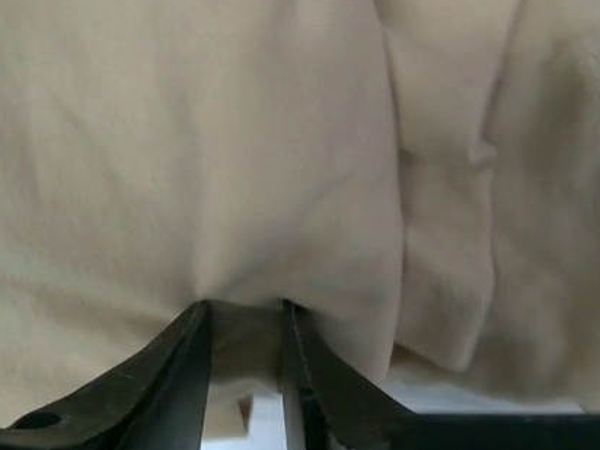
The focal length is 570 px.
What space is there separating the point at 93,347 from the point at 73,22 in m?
0.079

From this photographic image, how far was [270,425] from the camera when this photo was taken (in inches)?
6.87

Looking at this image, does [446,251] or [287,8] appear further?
[446,251]

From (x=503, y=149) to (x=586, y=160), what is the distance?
18 mm

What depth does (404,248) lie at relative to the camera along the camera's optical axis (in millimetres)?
138

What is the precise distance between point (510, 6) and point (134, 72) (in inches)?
3.15

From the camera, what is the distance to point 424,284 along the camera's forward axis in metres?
0.139

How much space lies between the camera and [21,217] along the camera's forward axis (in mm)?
129

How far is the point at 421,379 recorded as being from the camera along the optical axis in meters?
0.154

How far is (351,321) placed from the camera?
139 mm

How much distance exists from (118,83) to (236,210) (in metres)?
0.035

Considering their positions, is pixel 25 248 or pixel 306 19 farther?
pixel 25 248

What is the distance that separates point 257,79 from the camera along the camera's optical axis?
11.0cm

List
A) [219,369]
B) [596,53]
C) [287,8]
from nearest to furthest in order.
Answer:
[287,8] < [596,53] < [219,369]

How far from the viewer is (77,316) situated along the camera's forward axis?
141 millimetres

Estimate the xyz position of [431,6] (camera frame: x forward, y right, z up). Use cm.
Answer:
(12.6, 2.8, 4.7)

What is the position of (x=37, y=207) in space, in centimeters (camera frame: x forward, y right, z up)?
(12.8, -6.1, 0.4)

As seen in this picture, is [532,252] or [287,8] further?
[532,252]

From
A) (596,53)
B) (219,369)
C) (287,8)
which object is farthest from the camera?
(219,369)

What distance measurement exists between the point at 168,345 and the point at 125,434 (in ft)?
0.140

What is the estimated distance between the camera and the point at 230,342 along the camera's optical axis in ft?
0.475

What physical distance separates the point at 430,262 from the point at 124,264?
73 millimetres

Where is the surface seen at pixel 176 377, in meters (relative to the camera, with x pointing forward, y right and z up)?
(0.098, -0.022, -0.027)
